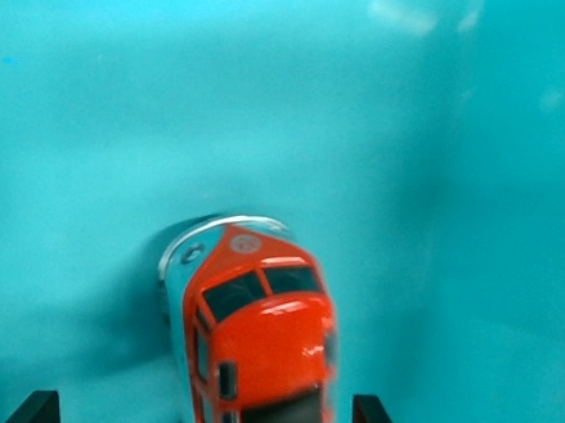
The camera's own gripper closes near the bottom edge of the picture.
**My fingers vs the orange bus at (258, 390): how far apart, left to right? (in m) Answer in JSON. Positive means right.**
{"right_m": 0.015}

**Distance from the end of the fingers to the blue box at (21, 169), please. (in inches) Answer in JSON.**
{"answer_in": 3.7}

